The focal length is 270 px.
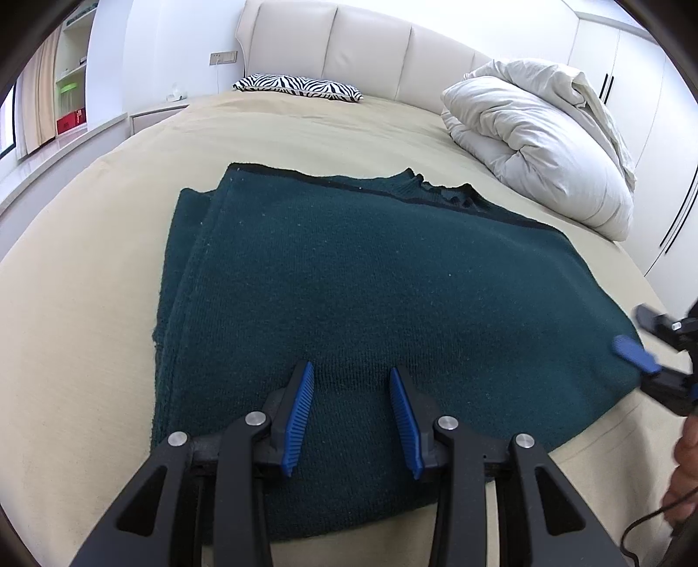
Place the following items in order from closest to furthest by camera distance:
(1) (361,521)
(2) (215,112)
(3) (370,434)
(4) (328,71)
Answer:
(1) (361,521) → (3) (370,434) → (2) (215,112) → (4) (328,71)

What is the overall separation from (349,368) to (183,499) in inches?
3.26

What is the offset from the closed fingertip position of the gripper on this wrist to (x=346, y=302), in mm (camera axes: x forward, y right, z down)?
(2, -2, -34)

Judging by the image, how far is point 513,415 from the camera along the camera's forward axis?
11.1 cm

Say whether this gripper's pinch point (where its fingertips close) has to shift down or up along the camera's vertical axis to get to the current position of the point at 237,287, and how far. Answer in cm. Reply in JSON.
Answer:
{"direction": "up", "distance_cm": 4.2}

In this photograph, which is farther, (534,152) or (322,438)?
(534,152)

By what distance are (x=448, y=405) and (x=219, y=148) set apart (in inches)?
14.21

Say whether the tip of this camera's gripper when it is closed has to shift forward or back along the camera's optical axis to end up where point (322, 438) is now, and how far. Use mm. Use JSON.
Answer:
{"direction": "back", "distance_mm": 40}

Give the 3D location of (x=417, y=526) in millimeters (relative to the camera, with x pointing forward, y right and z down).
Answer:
(75, 26, 88)

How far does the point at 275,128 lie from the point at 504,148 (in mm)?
550

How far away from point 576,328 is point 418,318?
16.0cm

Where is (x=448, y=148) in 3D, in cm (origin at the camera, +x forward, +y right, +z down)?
(60.5, 26.7, -41.5)

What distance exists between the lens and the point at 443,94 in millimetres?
589

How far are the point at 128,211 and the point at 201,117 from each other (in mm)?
418

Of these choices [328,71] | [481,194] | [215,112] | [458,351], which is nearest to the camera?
[458,351]

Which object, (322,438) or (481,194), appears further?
(481,194)

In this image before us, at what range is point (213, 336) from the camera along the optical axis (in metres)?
0.10

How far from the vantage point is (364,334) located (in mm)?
123

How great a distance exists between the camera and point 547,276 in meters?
0.20

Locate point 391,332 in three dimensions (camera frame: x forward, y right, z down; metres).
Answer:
(0.126, 0.020, 0.015)

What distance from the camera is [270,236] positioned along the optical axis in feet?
0.50

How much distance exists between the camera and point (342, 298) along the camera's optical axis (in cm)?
13.3

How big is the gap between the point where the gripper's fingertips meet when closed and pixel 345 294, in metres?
0.04

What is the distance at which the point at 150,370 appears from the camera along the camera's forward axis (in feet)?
0.30

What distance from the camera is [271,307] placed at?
4.73 inches

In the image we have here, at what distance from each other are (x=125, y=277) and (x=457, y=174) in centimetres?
48.0

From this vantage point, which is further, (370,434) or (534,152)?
(534,152)
